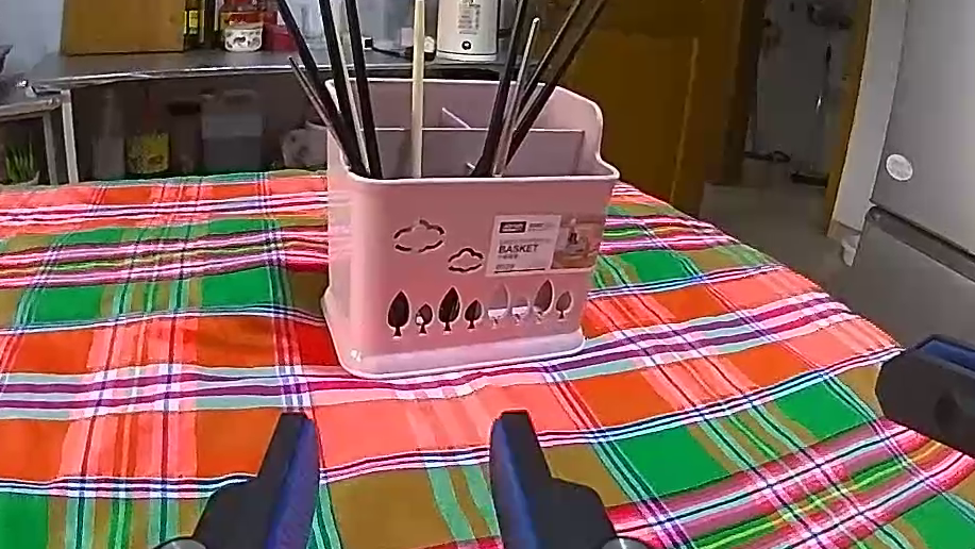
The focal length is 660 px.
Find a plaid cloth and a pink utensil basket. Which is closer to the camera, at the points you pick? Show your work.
Plaid cloth: at (41, 383), depth ≈ 29.8 cm
Pink utensil basket: at (449, 268), depth ≈ 32.9 cm
Compare the depths: 29.8 < 32.9
Closer: plaid cloth
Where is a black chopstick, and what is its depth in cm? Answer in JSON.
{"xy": [366, 110], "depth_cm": 30.1}
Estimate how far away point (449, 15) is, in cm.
143.6
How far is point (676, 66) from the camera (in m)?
1.858
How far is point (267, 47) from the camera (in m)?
1.569
